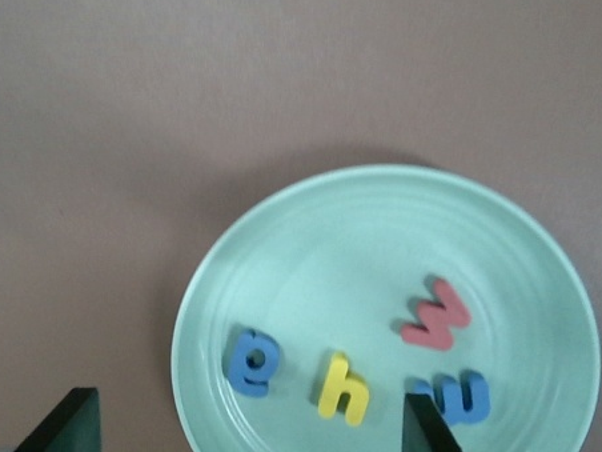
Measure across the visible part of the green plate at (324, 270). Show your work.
Real span ≈ 19.6 cm
Edges: (176, 400), (586, 294)
Span in pixels = √((586 - 176)² + (400 - 294)²) = 423 px
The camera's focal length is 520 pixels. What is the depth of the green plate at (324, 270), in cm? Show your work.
Distance = focal length × real span / span in pixels = 520 × 19.6 / 423 = 24.1 cm
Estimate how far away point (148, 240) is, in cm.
26.7
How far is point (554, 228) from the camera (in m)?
0.254
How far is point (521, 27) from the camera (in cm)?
23.9
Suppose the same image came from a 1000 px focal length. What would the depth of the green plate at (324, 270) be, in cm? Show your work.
Distance = focal length × real span / span in pixels = 1000 × 19.6 / 423 = 46.3 cm
